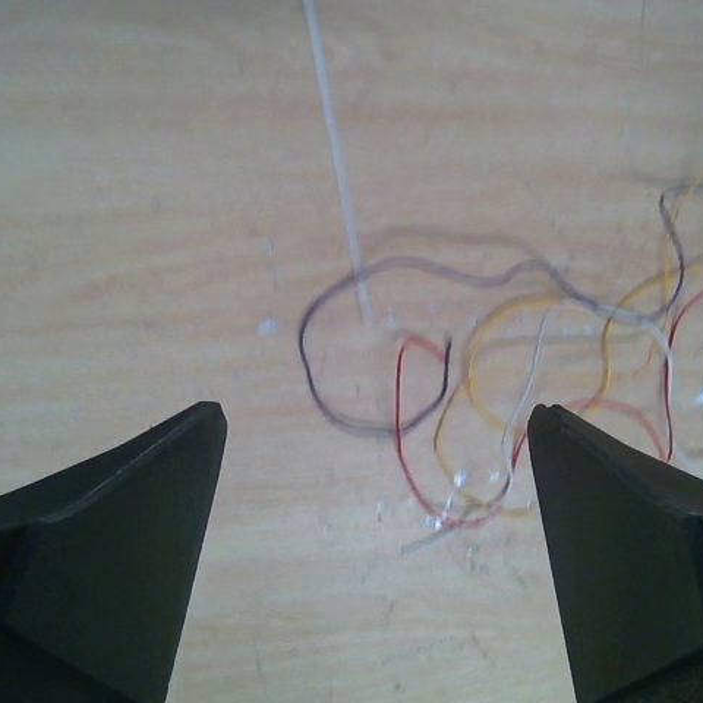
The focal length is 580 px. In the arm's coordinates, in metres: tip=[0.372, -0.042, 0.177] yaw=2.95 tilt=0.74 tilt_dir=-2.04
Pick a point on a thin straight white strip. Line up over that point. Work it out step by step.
Thin straight white strip: at (321, 72)
Where the gripper would land: (283, 332)
Offset right in the picture ≈ 0.024 m
Offset up in the picture ≈ 0.135 m
Picture right, in the arm's axes = (cos(yaw), sin(yaw)) = (cos(2.95), sin(2.95)) = (-0.982, 0.190)
Picture up, in the arm's axes = (-sin(yaw), cos(yaw)) = (-0.190, -0.982)
Move = offset right × picture right + offset up × picture up = 0.024 × (-0.982, 0.190) + 0.135 × (-0.190, -0.982) = (-0.049, -0.128) m
Target = tip + move = (0.372, -0.042) + (-0.049, -0.128) = (0.323, -0.170) m
Length of the move = √((-0.049)² + (-0.128)²) = 0.137 m
Already lined up (within 0.02 m)? 0.137 ≥ 0.02, so no
